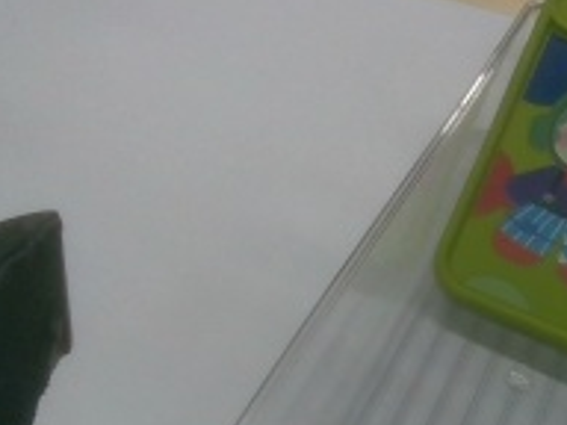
Who's farther from the camera here, the spot at 13,314 or the spot at 187,154?
Answer: spot at 187,154
Tell me if the spot at 538,302 is farther away than the spot at 199,81.
Answer: no
Report the point-to-point distance between the spot at 556,296 and the spot at 199,81. Report lengths in mm. Just the number.
Answer: 227
In three-dimensional space, how far apart are the spot at 538,302 and the spot at 187,154 (mm)? Just the number.
Answer: 179
What distance is the spot at 341,305 from the camera at (mm)? Just the number.
Answer: 257
Could you estimate how far the spot at 252,329 is from the camera (mm)? Just the number.
Answer: 250
What's the spatial distance between the spot at 13,314 and the spot at 252,329 (mm)? Just the number.
Answer: 180
Tell me the distance from the camera to the spot at 556,296. Report lengths in mm. Just the number.
Answer: 229
